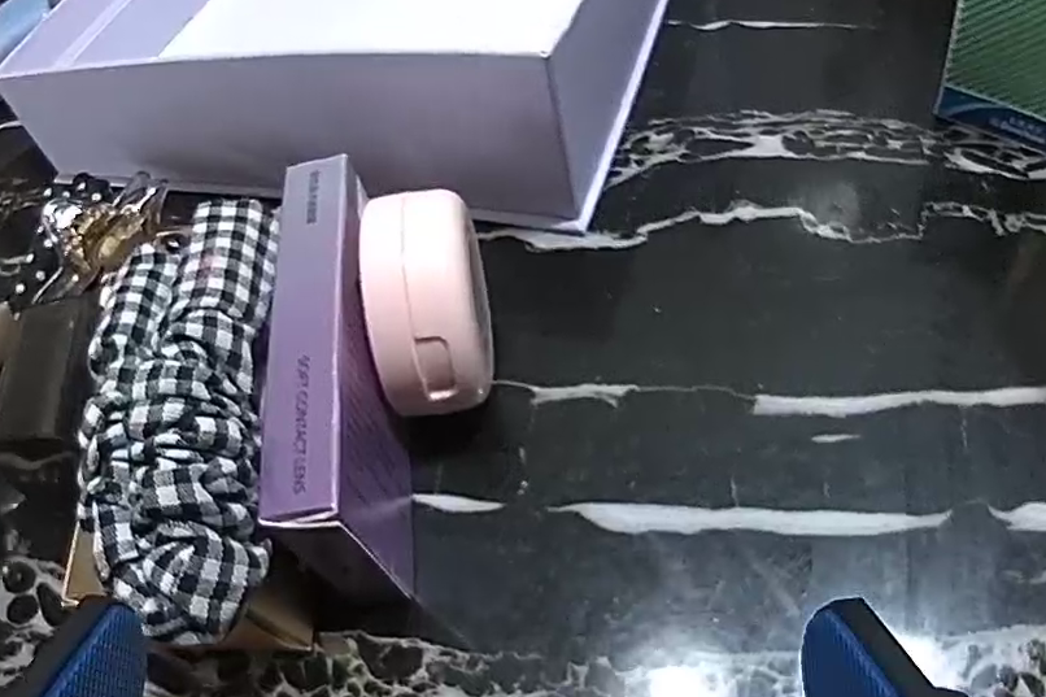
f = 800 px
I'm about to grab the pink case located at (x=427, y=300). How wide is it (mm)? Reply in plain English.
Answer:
The span of the pink case located at (x=427, y=300) from edge to edge is 25 millimeters.
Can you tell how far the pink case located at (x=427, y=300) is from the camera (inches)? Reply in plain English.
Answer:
In this image, the depth of the pink case located at (x=427, y=300) is roughly 6.2 inches.
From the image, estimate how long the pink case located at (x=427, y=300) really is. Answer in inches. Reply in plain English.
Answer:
The longest side of the pink case located at (x=427, y=300) is approximately 1.9 inches.
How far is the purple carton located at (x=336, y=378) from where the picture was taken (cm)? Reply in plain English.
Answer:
Measured from the camera, the purple carton located at (x=336, y=378) is 14.3 centimeters away.
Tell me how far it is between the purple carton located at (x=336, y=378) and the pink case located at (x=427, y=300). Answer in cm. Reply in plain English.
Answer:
The vector from the purple carton located at (x=336, y=378) to the pink case located at (x=427, y=300) has a length of 2.6 centimeters.
